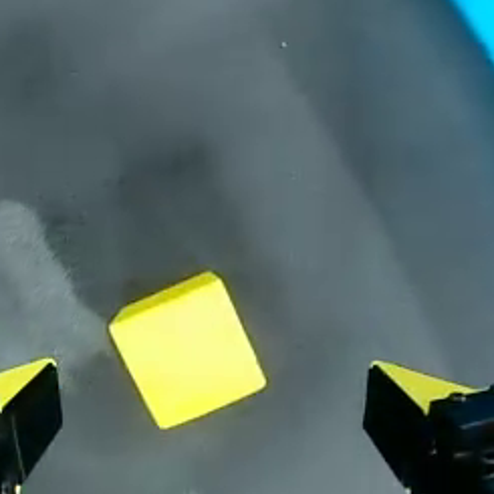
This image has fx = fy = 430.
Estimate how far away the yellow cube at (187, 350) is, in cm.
10.8
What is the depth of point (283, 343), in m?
0.133
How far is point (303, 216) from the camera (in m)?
0.136
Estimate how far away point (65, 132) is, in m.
0.131
